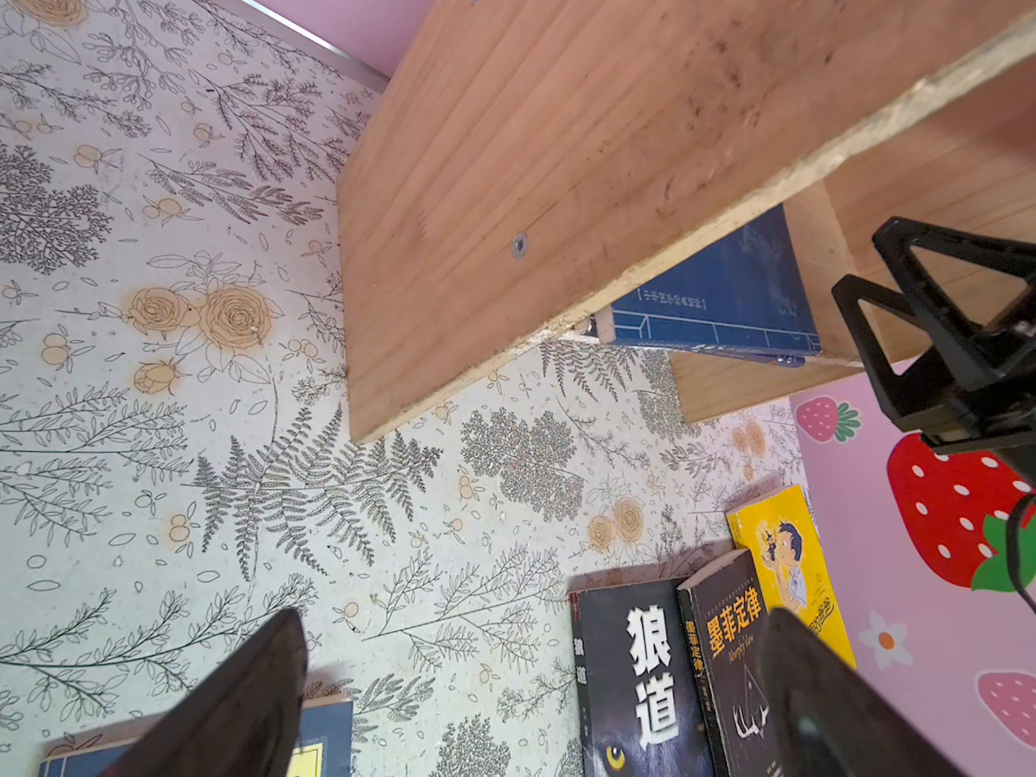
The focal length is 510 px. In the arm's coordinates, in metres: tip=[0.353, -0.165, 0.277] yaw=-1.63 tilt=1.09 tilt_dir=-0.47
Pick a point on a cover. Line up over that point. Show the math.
Cover: at (641, 715)
Going straight down, the gripper lands at: (251, 628)
Error right in the image: about 0.287 m
Error up in the image: about -0.058 m
Image right, in the arm's axes = (cos(yaw), sin(yaw)) = (cos(-1.63), sin(-1.63)) = (-0.059, -0.998)
Image up, in the arm's axes = (-sin(yaw), cos(yaw)) = (0.998, -0.059)
Move = error right * image right + error up * image up = 0.287 * (-0.059, -0.998) + (-0.058) * (0.998, -0.059) = (-0.075, -0.283) m
New position = tip + move = (0.353, -0.165) + (-0.075, -0.283) = (0.278, -0.448) m
Length of the move = sqrt((-0.075)^2 + (-0.283)^2) = 0.293 m
Lined up before moving (within 0.02 m)? 0.293 >= 0.02, so no
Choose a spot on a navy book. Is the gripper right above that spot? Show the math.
Navy book: at (727, 304)
Going straight down, the gripper lands at: (251, 628)
Error right in the image: about 0.139 m
Error up in the image: about 0.130 m
Image right, in the arm's axes = (cos(yaw), sin(yaw)) = (cos(-1.63), sin(-1.63)) = (-0.059, -0.998)
Image up, in the arm's axes = (-sin(yaw), cos(yaw)) = (0.998, -0.059)
Move = error right * image right + error up * image up = 0.139 * (-0.059, -0.998) + 0.130 * (0.998, -0.059) = (0.122, -0.146) m
New position = tip + move = (0.353, -0.165) + (0.122, -0.146) = (0.475, -0.311) m
Length of the move = sqrt(0.122^2 + (-0.146)^2) = 0.190 m
Lined up (within 0.02 m)? 0.190 >= 0.02, so no
